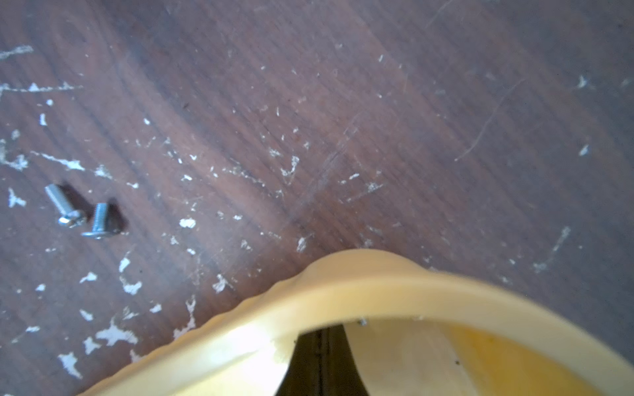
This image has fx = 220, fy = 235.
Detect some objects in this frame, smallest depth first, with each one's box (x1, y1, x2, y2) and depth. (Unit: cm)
- silver metal screw: [82, 203, 116, 240], 10.2 cm
- silver metal screw: [45, 184, 86, 228], 10.3 cm

